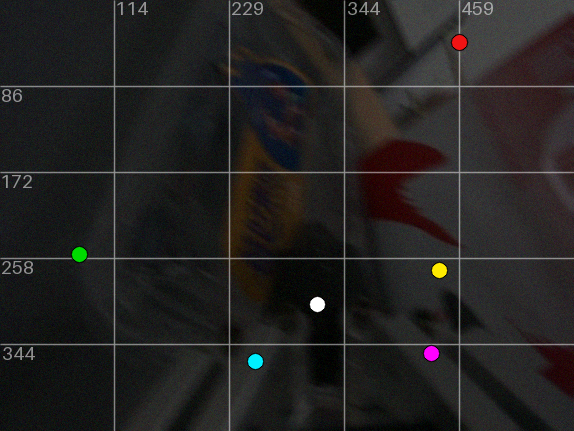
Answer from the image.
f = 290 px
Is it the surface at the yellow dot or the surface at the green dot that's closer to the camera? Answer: The surface at the green dot.
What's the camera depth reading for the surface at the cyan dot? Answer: 79 mm.
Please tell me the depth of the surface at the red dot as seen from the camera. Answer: 2639 mm.
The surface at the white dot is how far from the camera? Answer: 104 mm.
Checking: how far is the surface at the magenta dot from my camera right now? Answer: 76 mm.
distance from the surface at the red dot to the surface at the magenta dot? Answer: 3236 mm.
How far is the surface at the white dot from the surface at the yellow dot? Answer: 218 mm.
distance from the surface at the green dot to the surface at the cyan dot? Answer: 71 mm.
